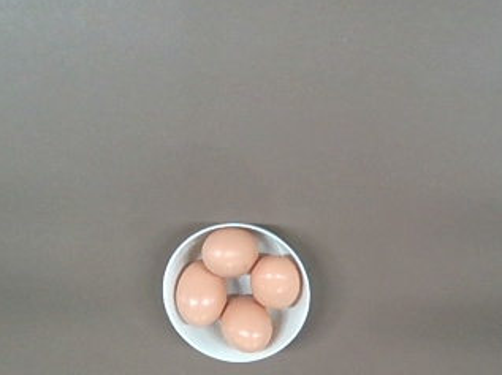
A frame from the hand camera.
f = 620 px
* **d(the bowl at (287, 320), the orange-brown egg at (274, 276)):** 47 mm
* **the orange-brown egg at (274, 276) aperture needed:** 39 mm
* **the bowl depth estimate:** 514 mm
